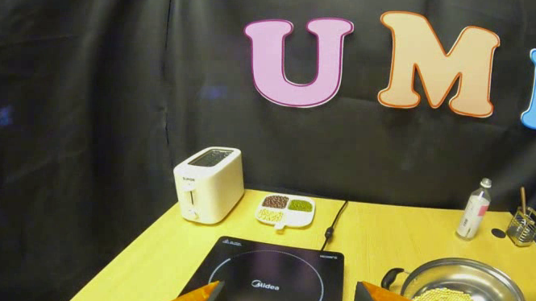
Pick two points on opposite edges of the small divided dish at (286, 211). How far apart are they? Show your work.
Real size: about 15.9 cm
Edge pixels: (255, 212), (313, 212)
Size in pixels = 313 - 255 = 58 px
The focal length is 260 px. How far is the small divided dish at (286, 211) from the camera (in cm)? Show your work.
Depth = focal length * real size / size in pixels = 260 * 15.9 / 58 = 71.3 cm
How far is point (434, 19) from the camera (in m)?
0.486
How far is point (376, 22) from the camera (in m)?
0.544
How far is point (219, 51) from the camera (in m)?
0.697
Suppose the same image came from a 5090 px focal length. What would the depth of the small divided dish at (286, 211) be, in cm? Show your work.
Depth = focal length * real size / size in pixels = 5090 * 15.9 / 58 = 1395.4 cm
